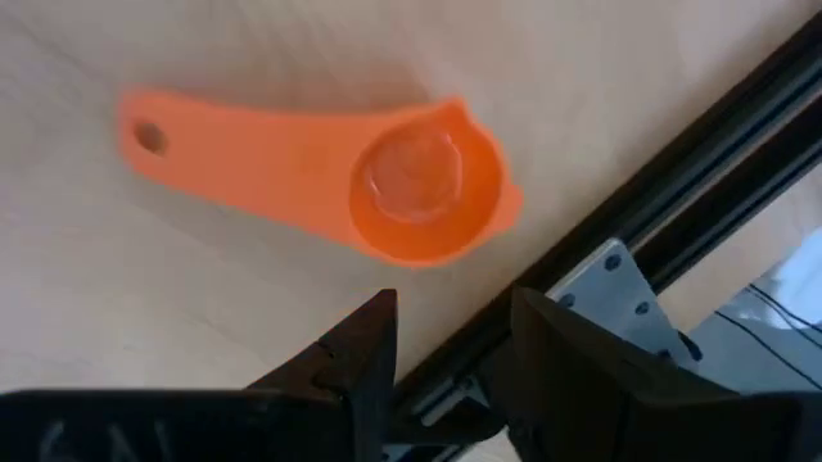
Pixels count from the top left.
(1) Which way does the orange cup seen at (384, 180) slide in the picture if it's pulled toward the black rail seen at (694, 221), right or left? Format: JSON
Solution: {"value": "right"}
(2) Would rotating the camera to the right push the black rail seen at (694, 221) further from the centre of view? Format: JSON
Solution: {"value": "no"}
